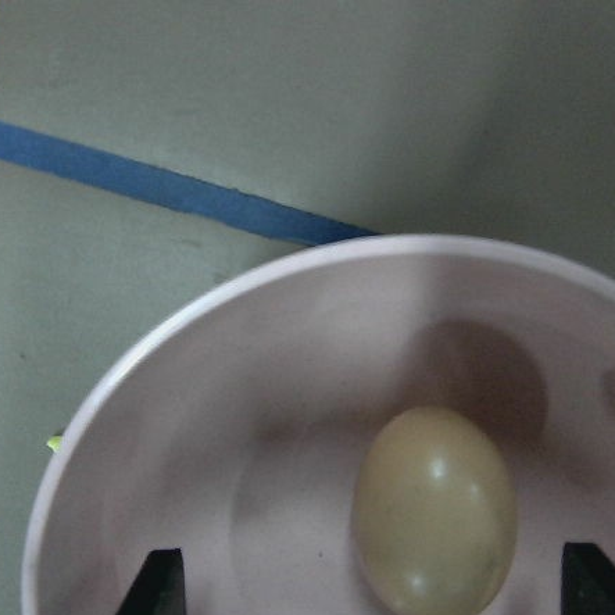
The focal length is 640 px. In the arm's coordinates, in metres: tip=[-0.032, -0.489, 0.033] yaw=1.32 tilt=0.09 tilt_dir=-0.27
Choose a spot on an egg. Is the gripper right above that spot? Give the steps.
Egg: pixel (433, 507)
Spot straight below the gripper: (367, 555)
Error right in the picture ≈ 0.016 m
Error up in the picture ≈ 0.014 m
Picture right, in the arm's axes = (cos(yaw), sin(yaw)) = (cos(1.32), sin(1.32)) = (0.248, 0.969)
Picture up, in the arm's axes = (-sin(yaw), cos(yaw)) = (-0.969, 0.248)
Move = error right * picture right + error up * picture up = 0.016 * (0.248, 0.969) + 0.014 * (-0.969, 0.248) = (-0.010, 0.019) m
Target = tip + move = (-0.032, -0.489) + (-0.010, 0.019) = (-0.042, -0.470) m
Length of the move = sqrt((-0.010)^2 + 0.019^2) = 0.021 m
Lined up (within 0.02 m)? 0.021 >= 0.02, so no
